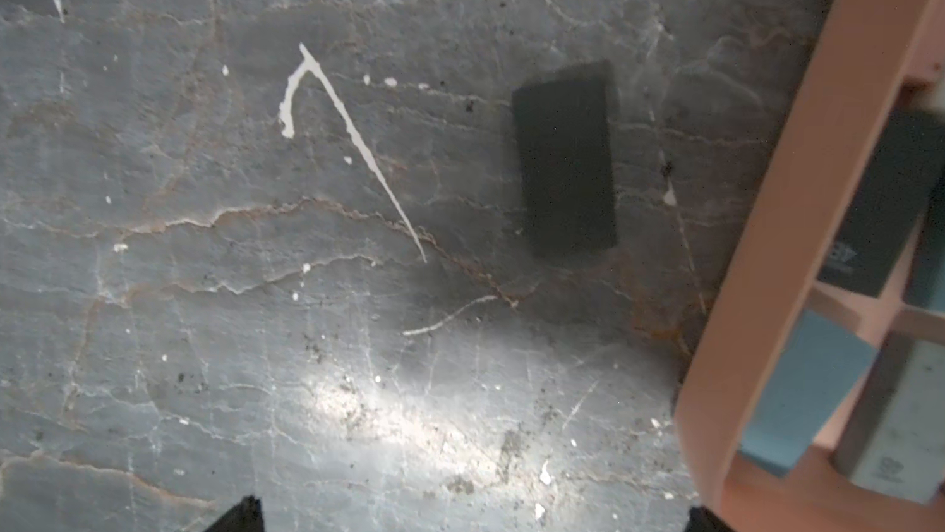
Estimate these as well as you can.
[request] gripper aperture needed for the dark eraser near (560, 107)? Reply in plain English.
[reply] Measured across, the dark eraser near (560, 107) comes to 2.8 centimeters.
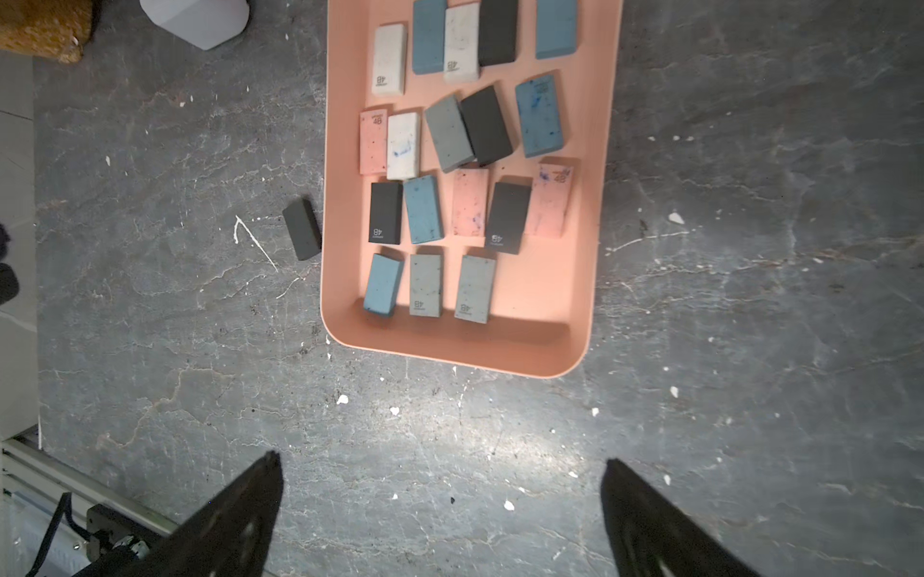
[request] gripper aperture needed for the blue eraser near (537, 97)? Reply in plain English.
[reply] Measured across, the blue eraser near (537, 97) comes to 2.5 centimeters.
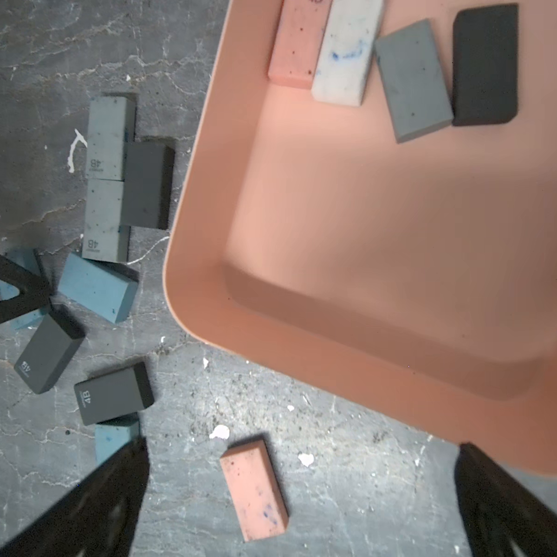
[request] gripper aperture needed for the black eraser near (47, 354)? Reply in plain English.
[reply] Measured across, the black eraser near (47, 354) comes to 2.7 centimeters.
